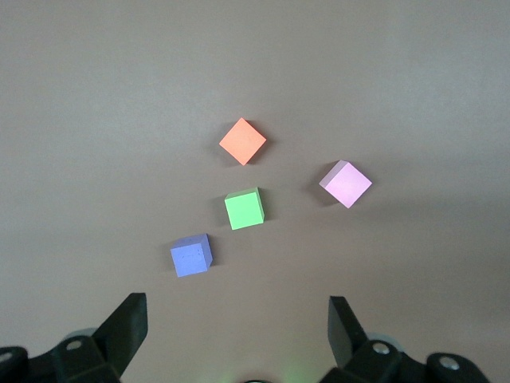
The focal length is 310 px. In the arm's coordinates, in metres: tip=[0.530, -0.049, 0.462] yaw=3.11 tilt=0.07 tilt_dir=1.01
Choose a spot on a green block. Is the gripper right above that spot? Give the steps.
Green block: at (245, 211)
Going straight down, the gripper lands at: (261, 190)
Offset right in the image ≈ -0.029 m
Offset up in the image ≈ -0.030 m
Image right, in the arm's axes = (cos(yaw), sin(yaw)) = (cos(3.11), sin(3.11)) = (-1.000, 0.032)
Image up, in the arm's axes = (-sin(yaw), cos(yaw)) = (-0.032, -1.000)
Move = offset right × image right + offset up × image up = -0.029 × (-1.000, 0.032) + (-0.030) × (-0.032, -1.000) = (0.030, 0.029) m
New position = tip + move = (0.530, -0.049) + (0.030, 0.029) = (0.560, -0.020) m
Length of the move = √(0.030² + 0.029²) = 0.042 m
Lined up (within 0.02 m)? 0.042 ≥ 0.02, so no
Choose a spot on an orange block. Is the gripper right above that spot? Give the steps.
Orange block: at (243, 140)
Going straight down, the gripper lands at: (261, 190)
Offset right in the image ≈ -0.028 m
Offset up in the image ≈ 0.100 m
Image right, in the arm's axes = (cos(yaw), sin(yaw)) = (cos(3.11), sin(3.11)) = (-1.000, 0.032)
Image up, in the arm's axes = (-sin(yaw), cos(yaw)) = (-0.032, -1.000)
Move = offset right × image right + offset up × image up = -0.028 × (-1.000, 0.032) + 0.100 × (-0.032, -1.000) = (0.025, -0.101) m
New position = tip + move = (0.530, -0.049) + (0.025, -0.101) = (0.555, -0.150) m
Length of the move = √(0.025² + (-0.101)²) = 0.104 m
Lined up (within 0.02 m)? 0.104 ≥ 0.02, so no
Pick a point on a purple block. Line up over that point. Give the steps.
Purple block: at (344, 183)
Going straight down, the gripper lands at: (261, 190)
Offset right in the image ≈ 0.152 m
Offset up in the image ≈ 0.020 m
Image right, in the arm's axes = (cos(yaw), sin(yaw)) = (cos(3.11), sin(3.11)) = (-1.000, 0.032)
Image up, in the arm's axes = (-sin(yaw), cos(yaw)) = (-0.032, -1.000)
Move = offset right × image right + offset up × image up = 0.152 × (-1.000, 0.032) + 0.020 × (-0.032, -1.000) = (-0.153, -0.015) m
New position = tip + move = (0.530, -0.049) + (-0.153, -0.015) = (0.377, -0.064) m
Length of the move = √((-0.153)² + (-0.015)²) = 0.154 m
Lined up already (within 0.02 m)? 0.154 ≥ 0.02, so no
